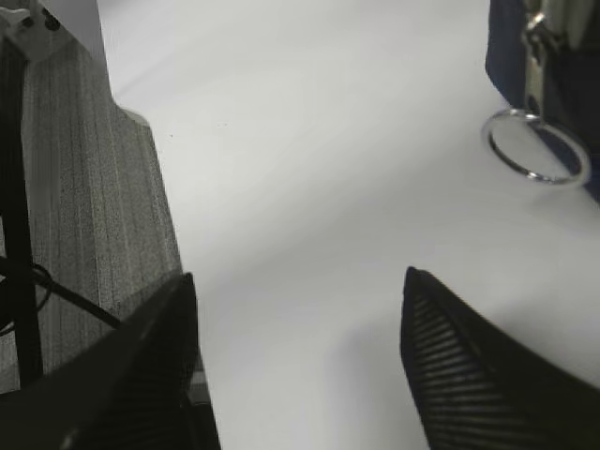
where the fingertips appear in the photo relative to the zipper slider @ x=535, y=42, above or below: below
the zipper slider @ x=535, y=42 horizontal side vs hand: right
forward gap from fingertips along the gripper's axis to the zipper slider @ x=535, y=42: 0.020 metres
